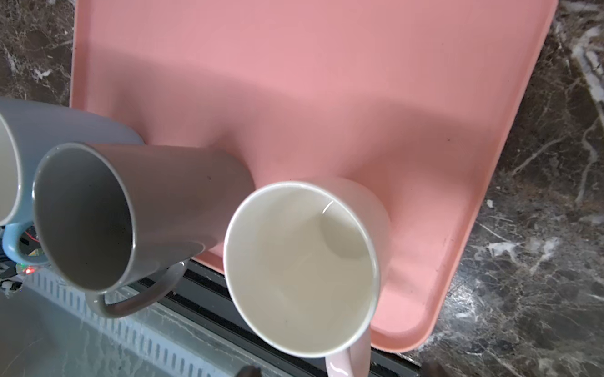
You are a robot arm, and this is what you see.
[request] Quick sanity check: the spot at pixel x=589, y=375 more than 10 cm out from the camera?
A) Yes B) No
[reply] A
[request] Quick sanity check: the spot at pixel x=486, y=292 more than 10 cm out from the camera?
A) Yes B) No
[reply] A
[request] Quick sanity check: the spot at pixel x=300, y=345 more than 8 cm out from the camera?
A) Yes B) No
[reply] A
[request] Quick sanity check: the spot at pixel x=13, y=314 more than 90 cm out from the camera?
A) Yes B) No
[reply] B
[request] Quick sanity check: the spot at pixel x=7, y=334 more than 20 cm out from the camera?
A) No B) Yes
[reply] B
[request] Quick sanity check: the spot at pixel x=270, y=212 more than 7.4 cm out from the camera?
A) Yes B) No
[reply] A
